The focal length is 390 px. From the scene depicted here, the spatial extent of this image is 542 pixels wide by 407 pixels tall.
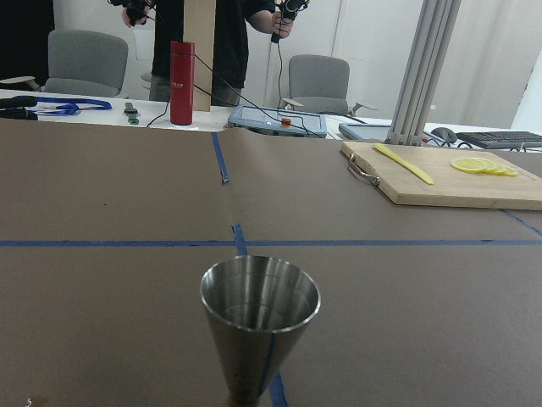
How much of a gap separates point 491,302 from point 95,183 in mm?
462

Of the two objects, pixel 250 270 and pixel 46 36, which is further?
pixel 46 36

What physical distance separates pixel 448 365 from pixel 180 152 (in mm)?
489

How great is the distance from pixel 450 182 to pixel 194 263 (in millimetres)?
429

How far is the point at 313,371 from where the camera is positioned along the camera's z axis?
0.272m

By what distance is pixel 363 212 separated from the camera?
51.5 centimetres

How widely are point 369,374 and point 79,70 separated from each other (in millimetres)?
2214

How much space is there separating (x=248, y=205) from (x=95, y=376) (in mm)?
280

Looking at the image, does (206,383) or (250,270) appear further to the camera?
(206,383)

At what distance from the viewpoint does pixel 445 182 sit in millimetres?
602

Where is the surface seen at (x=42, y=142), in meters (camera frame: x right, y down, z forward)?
(-0.350, -0.098, 0.602)

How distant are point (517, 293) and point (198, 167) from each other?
0.429 m

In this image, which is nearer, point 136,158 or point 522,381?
point 522,381

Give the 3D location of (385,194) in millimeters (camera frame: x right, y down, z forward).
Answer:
(167, -16, 577)

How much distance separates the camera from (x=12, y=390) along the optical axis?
232mm

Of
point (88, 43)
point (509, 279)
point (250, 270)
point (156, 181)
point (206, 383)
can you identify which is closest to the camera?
point (250, 270)

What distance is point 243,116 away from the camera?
1201 mm

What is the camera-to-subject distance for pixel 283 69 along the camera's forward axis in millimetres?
2595

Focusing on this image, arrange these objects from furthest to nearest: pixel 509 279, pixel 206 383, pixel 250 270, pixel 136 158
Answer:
pixel 136 158 → pixel 509 279 → pixel 206 383 → pixel 250 270

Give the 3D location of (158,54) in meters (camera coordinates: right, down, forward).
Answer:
(-0.442, -0.593, 1.546)

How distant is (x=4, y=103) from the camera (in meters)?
0.920

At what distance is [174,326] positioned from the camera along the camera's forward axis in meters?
0.294

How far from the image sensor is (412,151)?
2.410 feet
